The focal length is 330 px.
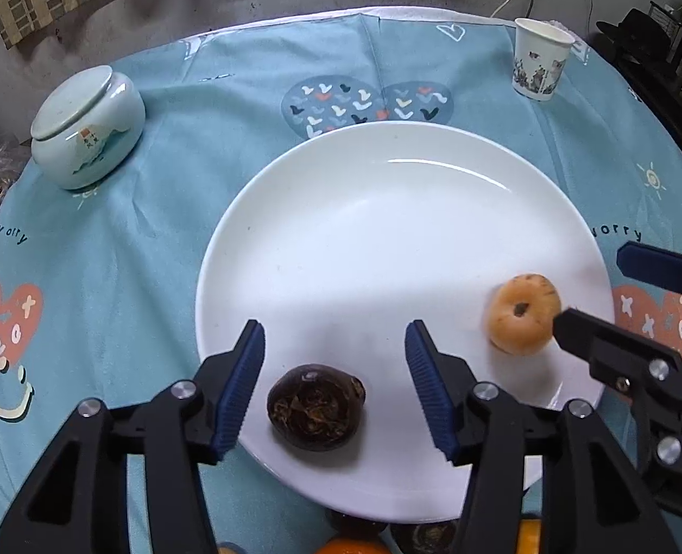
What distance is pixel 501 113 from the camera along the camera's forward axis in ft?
0.908

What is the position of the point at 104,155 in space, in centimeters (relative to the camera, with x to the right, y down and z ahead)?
(-22.1, -10.7, 23.8)

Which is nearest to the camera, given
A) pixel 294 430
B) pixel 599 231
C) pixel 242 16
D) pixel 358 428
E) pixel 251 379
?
pixel 251 379

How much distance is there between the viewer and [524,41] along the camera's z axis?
245 mm

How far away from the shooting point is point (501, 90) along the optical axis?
0.293 meters

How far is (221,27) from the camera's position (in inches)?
27.71

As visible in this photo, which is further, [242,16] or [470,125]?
[242,16]

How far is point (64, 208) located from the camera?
0.816 ft

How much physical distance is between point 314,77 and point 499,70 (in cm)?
22.0

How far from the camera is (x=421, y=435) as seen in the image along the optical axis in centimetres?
16.6

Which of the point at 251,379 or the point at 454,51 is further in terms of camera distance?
the point at 454,51

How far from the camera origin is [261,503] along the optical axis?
156 mm

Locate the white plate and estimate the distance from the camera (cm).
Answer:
(388, 201), 23.0 cm

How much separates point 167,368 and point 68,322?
105 millimetres

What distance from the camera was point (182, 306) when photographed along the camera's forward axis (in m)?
0.203

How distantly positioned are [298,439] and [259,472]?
46mm

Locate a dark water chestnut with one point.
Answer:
(316, 407)

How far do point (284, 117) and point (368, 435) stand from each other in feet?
0.863

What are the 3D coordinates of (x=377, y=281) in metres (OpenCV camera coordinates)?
(0.023, 0.003, 0.207)
